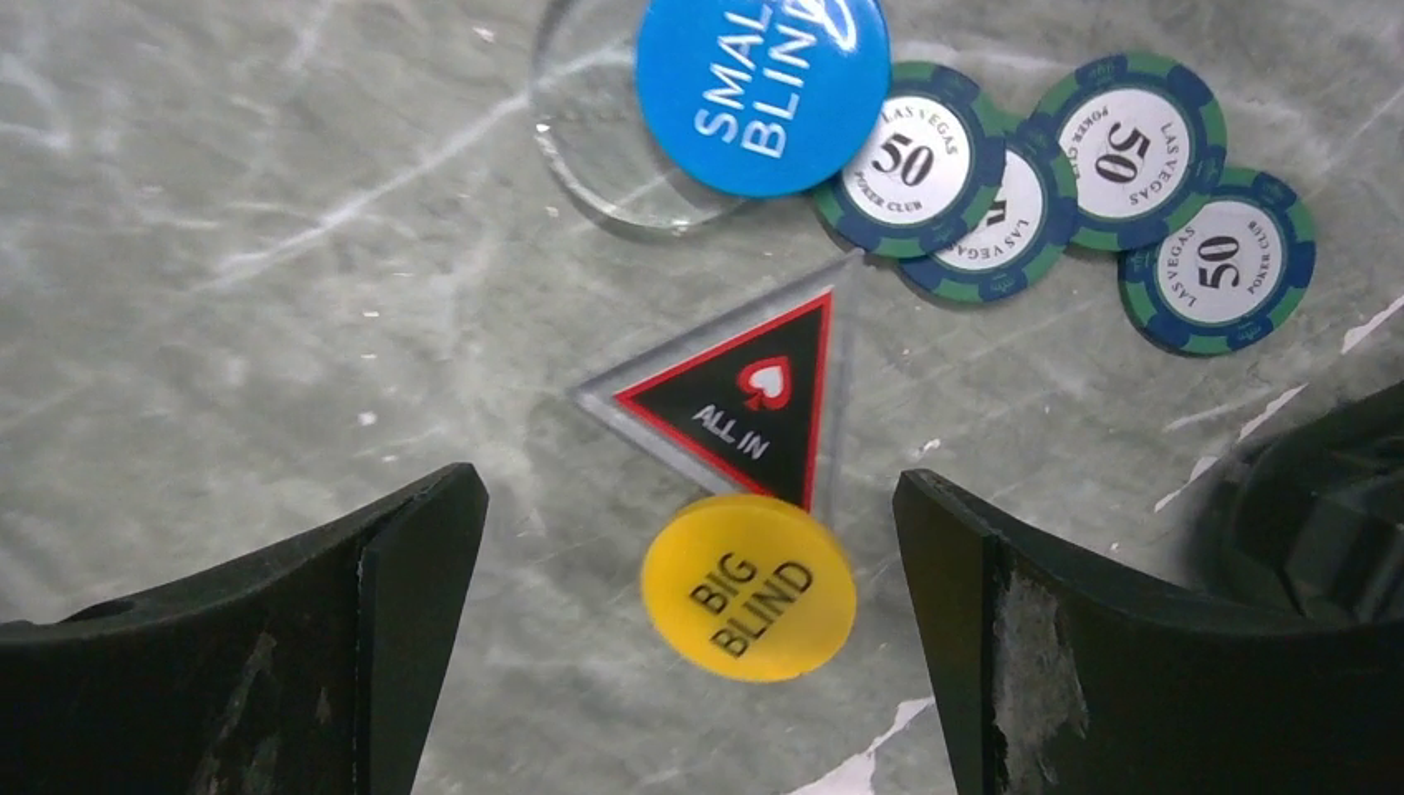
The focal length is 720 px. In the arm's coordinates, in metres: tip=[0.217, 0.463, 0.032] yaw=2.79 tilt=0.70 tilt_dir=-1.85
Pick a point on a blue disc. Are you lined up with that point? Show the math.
Blue disc: pixel (762, 73)
Where the gripper would land, going straight down: (694, 467)
Gap right in the picture ≈ 0.015 m
Gap up in the picture ≈ 0.081 m
Picture right, in the arm's axes = (cos(yaw), sin(yaw)) = (cos(2.79), sin(2.79)) = (-0.939, 0.344)
Picture up, in the arm's axes = (-sin(yaw), cos(yaw)) = (-0.344, -0.939)
Move = gap right × picture right + gap up × picture up = 0.015 × (-0.939, 0.344) + 0.081 × (-0.344, -0.939) = (-0.042, -0.071) m
Target = tip + move = (0.217, 0.463) + (-0.042, -0.071) = (0.175, 0.392) m
Distance to move = √((-0.042)² + (-0.071)²) = 0.082 m
Lined up (within 0.02 m)? 0.082 ≥ 0.02, so no
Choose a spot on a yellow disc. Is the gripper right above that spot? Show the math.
Yellow disc: pixel (747, 578)
Where the gripper would land, going straight down: (694, 467)
Gap right in the picture ≈ 0.012 m
Gap up in the picture ≈ -0.025 m
Picture right, in the arm's axes = (cos(yaw), sin(yaw)) = (cos(2.79), sin(2.79)) = (-0.939, 0.344)
Picture up, in the arm's axes = (-sin(yaw), cos(yaw)) = (-0.344, -0.939)
Move = gap right × picture right + gap up × picture up = 0.012 × (-0.939, 0.344) + (-0.025) × (-0.344, -0.939) = (-0.003, 0.028) m
Target = tip + move = (0.217, 0.463) + (-0.003, 0.028) = (0.214, 0.491) m
Distance to move = √((-0.003)² + 0.028²) = 0.028 m
Lined up (within 0.02 m)? 0.028 ≥ 0.02, so no
